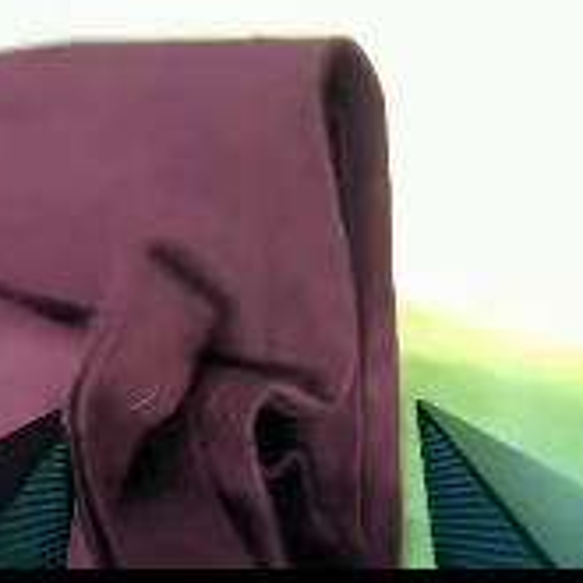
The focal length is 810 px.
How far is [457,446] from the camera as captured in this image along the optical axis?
170 mm

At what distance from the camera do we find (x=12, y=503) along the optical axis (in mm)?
146

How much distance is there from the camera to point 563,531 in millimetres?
133

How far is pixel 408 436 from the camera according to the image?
21.4 centimetres

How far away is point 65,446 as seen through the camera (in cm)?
16.8

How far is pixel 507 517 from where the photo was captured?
0.15 meters

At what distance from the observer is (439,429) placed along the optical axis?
0.594 ft

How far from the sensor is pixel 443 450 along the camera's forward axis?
0.18 metres

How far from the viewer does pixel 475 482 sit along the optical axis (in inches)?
6.32
